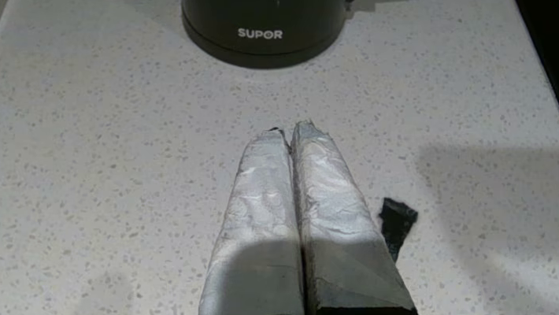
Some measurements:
distance from camera to the white speckled stone table at (68, 142)?
Answer: 366 mm
Pixel (267, 18) — depth?
Answer: 377 mm
Determine whether pixel (126, 276) or pixel (425, 6) is closer to the camera.
Answer: pixel (126, 276)
Depth comparison between pixel (425, 117) and pixel (439, 242): which is farther?
Answer: pixel (425, 117)
